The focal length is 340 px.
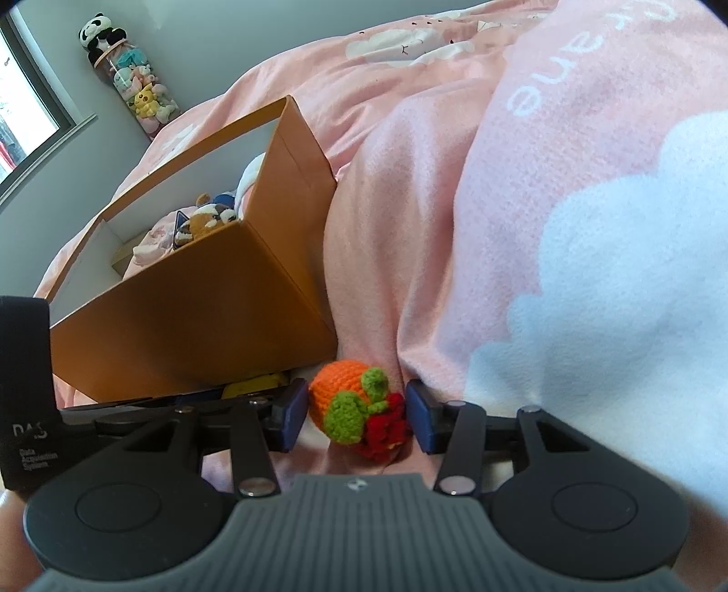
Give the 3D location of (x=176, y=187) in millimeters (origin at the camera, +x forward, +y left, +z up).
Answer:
(300, 206, 136)

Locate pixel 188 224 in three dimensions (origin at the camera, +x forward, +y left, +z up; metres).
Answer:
(0.282, 0.173, 0.086)

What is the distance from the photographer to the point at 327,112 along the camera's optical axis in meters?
0.37

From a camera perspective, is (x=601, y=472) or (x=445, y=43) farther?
(x=445, y=43)

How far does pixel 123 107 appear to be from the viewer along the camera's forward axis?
1.17m

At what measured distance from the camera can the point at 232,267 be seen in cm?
14.3

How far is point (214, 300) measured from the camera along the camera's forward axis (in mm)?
156

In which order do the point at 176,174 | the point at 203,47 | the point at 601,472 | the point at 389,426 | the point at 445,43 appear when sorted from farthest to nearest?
the point at 203,47
the point at 445,43
the point at 176,174
the point at 389,426
the point at 601,472

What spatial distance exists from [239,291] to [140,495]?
0.12 meters

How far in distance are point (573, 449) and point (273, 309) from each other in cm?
14.5

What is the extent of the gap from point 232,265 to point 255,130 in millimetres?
219

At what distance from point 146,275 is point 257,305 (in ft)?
0.20

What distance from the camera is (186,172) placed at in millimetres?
291

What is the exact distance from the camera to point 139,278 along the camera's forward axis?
5.41 inches

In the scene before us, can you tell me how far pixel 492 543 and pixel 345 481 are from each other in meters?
0.03

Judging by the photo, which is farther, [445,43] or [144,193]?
[445,43]

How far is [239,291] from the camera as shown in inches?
6.07

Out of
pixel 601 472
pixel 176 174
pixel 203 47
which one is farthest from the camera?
pixel 203 47

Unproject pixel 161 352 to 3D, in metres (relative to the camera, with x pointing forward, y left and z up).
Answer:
(0.182, 0.129, -0.023)

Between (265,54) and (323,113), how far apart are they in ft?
5.28

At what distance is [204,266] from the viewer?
139 mm

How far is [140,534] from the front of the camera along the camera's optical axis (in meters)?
0.04

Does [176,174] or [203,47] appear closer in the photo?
[176,174]
